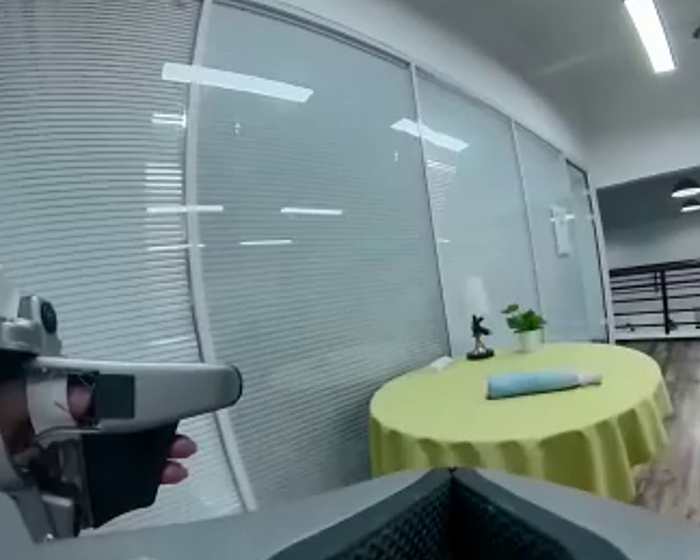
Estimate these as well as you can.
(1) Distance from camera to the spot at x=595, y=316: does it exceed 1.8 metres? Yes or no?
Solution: yes
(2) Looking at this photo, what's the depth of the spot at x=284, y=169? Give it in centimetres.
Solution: Close to 127.4 centimetres.
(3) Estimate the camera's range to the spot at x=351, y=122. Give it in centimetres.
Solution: I'd estimate 146.2 centimetres.
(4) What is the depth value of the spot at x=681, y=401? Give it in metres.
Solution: That's 1.481 metres.
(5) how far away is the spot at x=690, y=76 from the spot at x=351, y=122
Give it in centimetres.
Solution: Just about 419.7 centimetres.
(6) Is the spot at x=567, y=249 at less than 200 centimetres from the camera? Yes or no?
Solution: no
